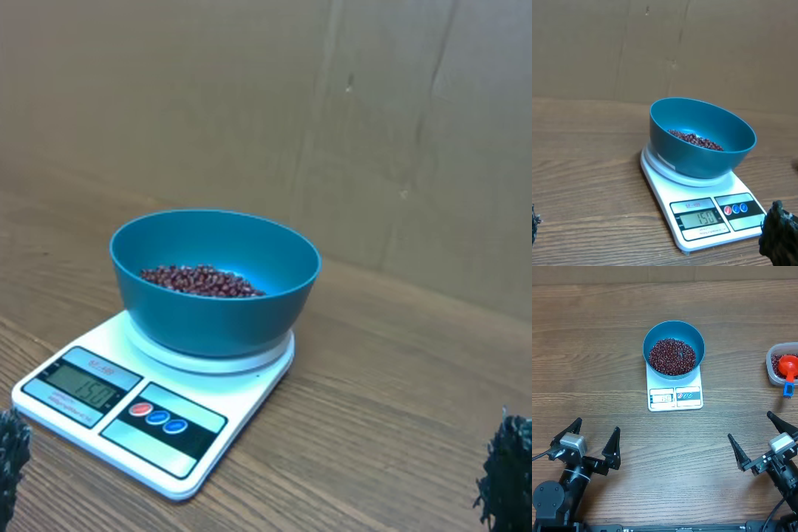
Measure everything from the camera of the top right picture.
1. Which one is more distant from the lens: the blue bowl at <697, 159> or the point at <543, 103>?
The point at <543, 103>
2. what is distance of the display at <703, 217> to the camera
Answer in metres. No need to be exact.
0.32 metres
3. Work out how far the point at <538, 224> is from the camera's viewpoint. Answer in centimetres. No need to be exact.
27 centimetres
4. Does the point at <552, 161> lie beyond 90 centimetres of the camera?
No
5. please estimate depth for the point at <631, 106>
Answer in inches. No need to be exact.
25 inches
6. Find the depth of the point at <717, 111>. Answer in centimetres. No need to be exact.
44 centimetres
